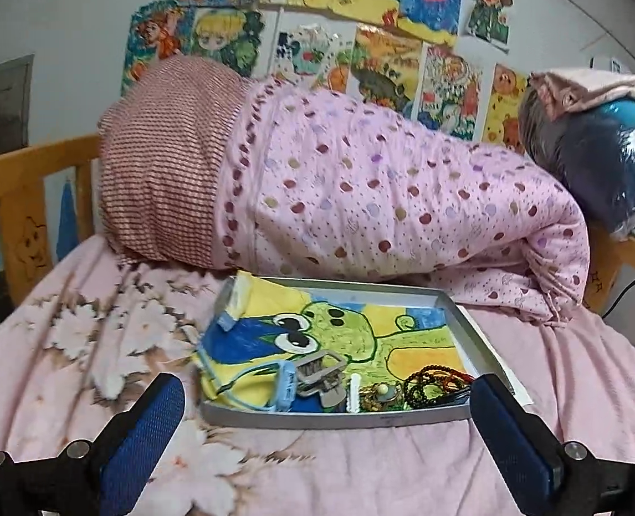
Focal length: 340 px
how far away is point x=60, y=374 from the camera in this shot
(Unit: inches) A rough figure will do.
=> About 11 in.
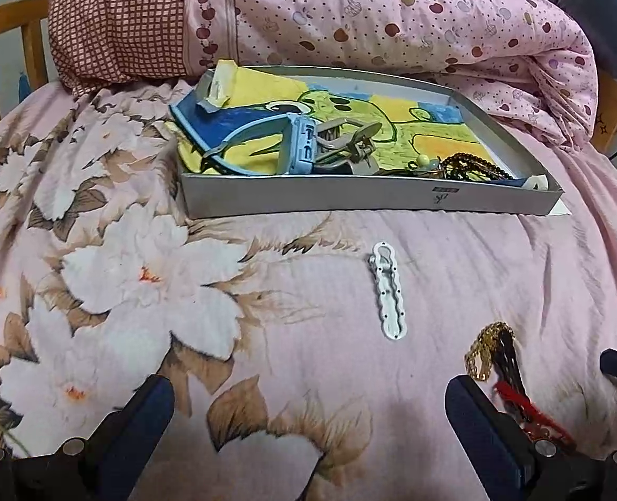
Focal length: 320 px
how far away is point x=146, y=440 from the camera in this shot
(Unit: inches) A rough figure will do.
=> About 3 in.
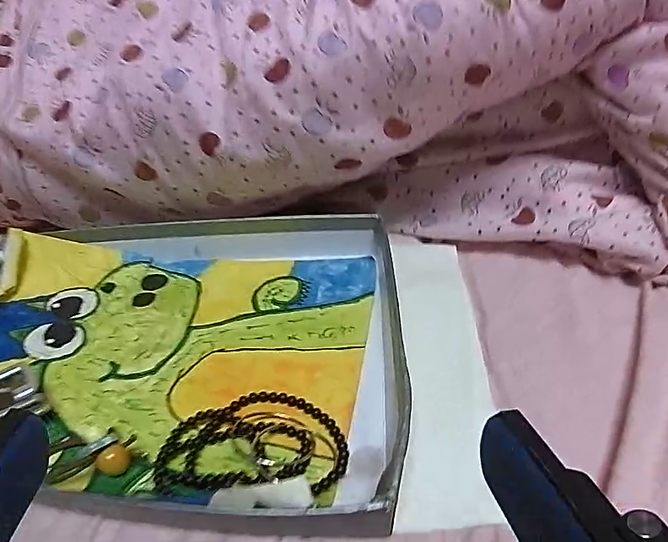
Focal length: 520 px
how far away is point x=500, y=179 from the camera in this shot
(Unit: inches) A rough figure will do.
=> About 16 in.
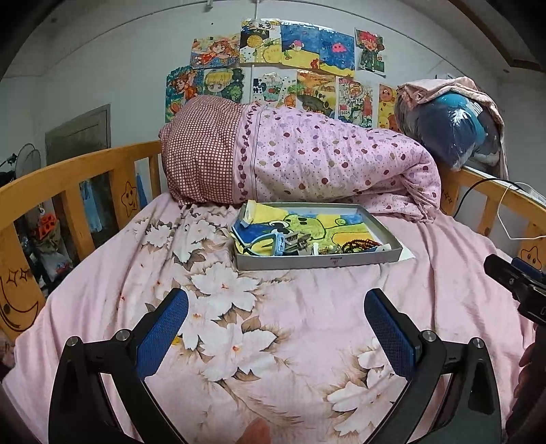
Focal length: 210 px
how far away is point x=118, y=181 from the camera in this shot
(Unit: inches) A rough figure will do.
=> About 17 in.
